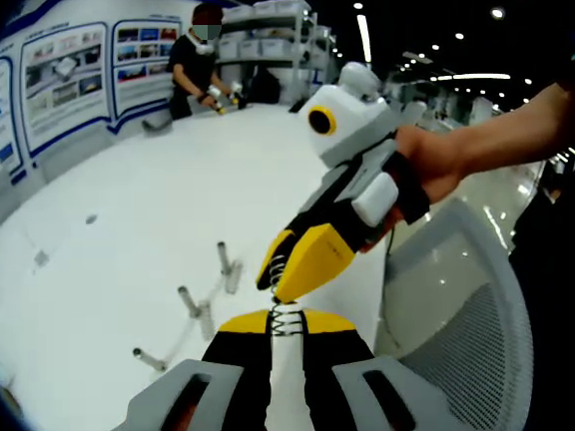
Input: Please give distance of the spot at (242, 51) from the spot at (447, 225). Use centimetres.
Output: 275.0 cm.
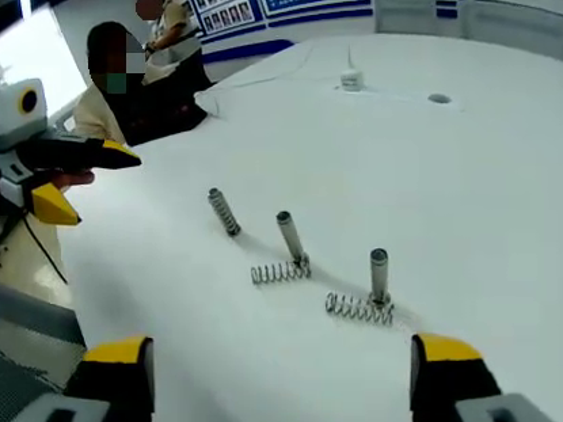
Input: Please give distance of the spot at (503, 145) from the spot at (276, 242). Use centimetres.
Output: 31.5 cm.
